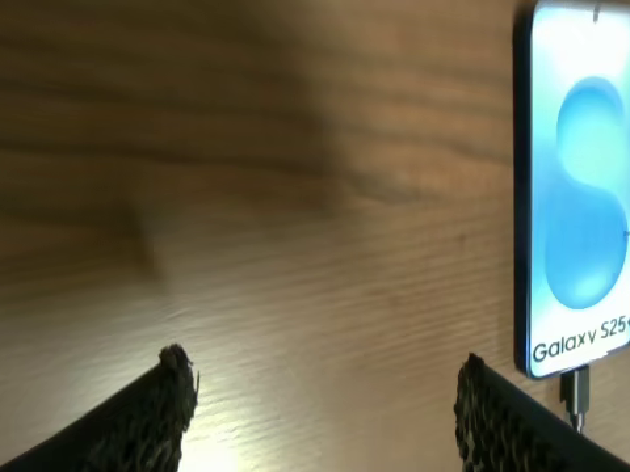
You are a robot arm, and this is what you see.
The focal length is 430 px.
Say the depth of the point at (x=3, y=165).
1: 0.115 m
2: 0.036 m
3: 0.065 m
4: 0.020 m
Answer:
1: 0.115 m
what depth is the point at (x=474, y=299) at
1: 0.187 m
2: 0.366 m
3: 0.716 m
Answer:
1: 0.187 m
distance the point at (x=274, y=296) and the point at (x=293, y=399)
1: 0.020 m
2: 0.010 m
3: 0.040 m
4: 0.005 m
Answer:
3: 0.040 m
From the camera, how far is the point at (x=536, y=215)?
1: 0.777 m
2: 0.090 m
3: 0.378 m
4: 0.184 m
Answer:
4: 0.184 m
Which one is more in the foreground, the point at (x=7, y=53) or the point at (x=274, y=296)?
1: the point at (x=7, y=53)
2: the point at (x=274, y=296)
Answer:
1: the point at (x=7, y=53)
